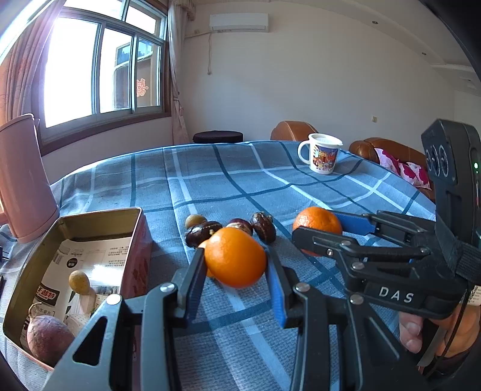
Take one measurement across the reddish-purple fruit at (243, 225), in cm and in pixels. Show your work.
Actual size ≈ 2.9 cm
Edges: (229, 220), (253, 229)
Size in the image = √((253 - 229)² + (229 - 220)²) = 26 px
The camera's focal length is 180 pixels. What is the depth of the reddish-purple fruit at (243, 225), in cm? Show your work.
Depth = focal length · actual size / size in the image = 180 · 2.9 / 26 = 20.1 cm
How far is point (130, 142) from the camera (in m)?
1.410
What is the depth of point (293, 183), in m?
0.383
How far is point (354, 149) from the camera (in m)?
2.062
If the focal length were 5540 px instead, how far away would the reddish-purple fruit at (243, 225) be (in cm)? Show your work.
Depth = focal length · actual size / size in the image = 5540 · 2.9 / 26 = 617.9 cm
